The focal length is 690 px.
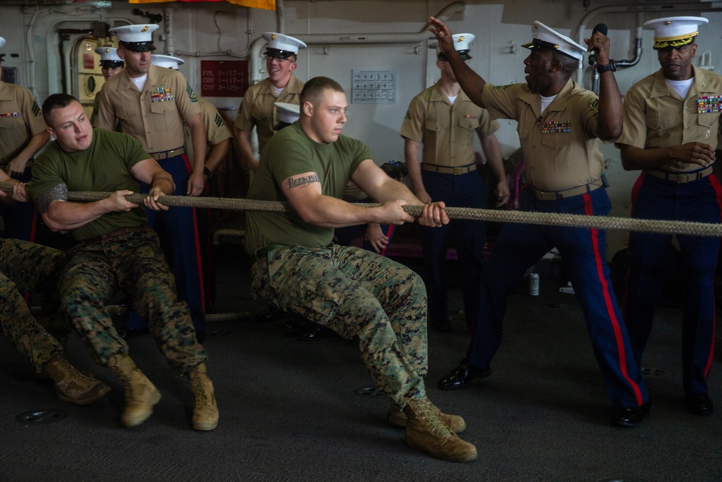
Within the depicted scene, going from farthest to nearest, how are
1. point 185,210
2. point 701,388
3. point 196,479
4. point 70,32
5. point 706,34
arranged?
point 70,32, point 706,34, point 185,210, point 701,388, point 196,479

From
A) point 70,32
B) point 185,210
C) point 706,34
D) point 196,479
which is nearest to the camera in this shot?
point 196,479

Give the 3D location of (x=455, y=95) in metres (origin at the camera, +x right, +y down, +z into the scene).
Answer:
(0.61, -0.95, 4.49)

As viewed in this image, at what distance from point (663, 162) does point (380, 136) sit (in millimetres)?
3299

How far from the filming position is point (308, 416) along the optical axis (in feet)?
10.1

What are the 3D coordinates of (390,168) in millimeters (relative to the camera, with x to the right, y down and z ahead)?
(251, -604, 5797)

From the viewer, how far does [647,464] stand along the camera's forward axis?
264cm

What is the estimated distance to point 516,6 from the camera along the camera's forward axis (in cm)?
568

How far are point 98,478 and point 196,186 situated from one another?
203cm

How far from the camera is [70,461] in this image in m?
2.66

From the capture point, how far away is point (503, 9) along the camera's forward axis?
5.70 meters

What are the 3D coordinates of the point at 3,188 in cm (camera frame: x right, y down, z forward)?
(-185, -27, 359)

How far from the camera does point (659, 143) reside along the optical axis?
3.28 meters

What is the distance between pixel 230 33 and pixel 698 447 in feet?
16.7

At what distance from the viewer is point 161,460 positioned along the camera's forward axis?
105 inches

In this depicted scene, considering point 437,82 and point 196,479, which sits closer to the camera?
point 196,479

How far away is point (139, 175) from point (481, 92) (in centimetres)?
180

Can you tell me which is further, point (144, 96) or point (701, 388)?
point (144, 96)

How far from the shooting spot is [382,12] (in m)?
5.92

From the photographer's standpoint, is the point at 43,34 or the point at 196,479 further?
the point at 43,34

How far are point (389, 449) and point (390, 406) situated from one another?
0.37 meters

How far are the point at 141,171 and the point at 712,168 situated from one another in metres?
2.75

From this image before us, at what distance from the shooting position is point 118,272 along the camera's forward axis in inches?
127
